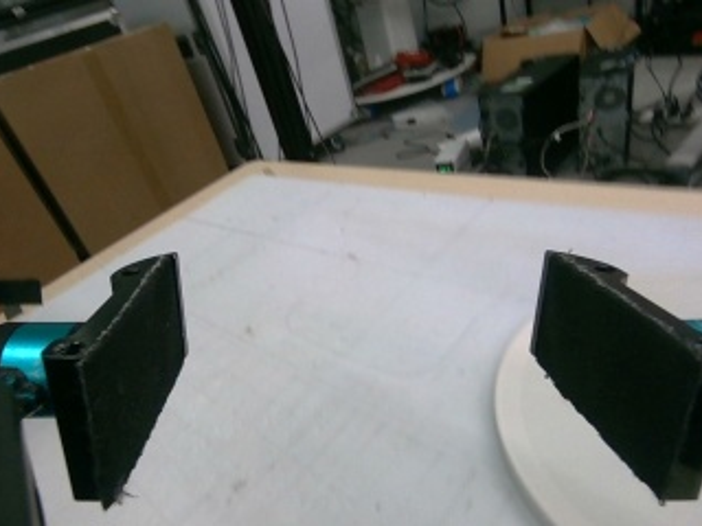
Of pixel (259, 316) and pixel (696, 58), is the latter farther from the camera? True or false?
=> true
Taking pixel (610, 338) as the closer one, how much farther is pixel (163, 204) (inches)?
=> 77.3 inches
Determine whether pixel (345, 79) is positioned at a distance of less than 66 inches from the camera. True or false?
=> false
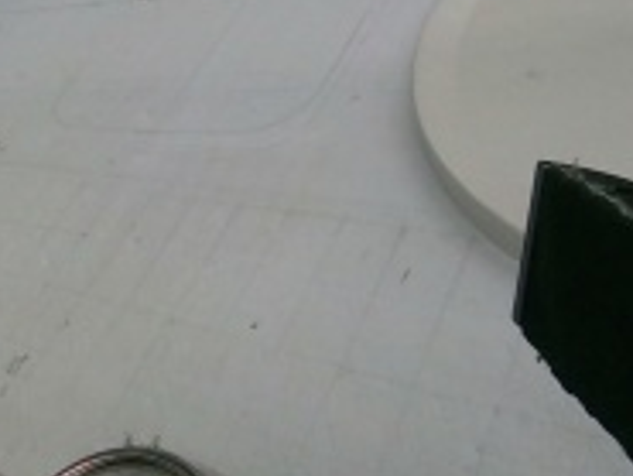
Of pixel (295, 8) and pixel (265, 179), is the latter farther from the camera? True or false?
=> false
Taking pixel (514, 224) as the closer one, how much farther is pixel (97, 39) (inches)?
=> 6.9 inches
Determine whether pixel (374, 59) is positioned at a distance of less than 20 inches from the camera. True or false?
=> true
